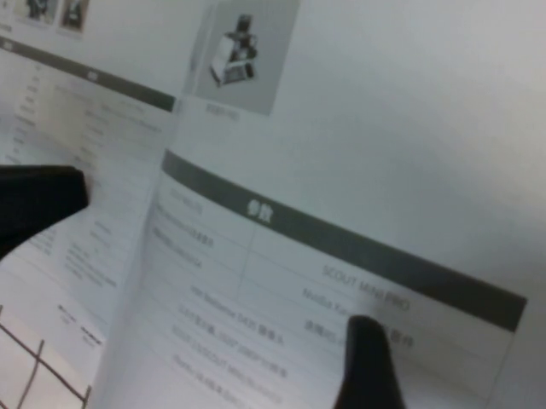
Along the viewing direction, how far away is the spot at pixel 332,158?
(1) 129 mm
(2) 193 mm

(2) 193 mm

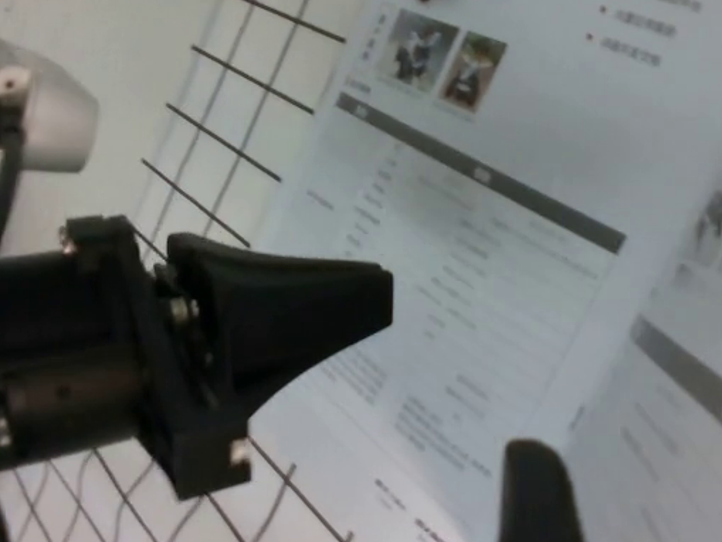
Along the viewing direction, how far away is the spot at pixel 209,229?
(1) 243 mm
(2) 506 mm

(2) 506 mm

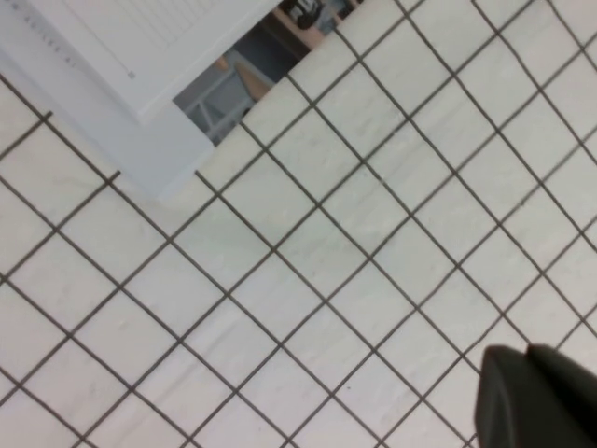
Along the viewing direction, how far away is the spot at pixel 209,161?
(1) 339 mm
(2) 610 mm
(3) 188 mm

(1) 339 mm

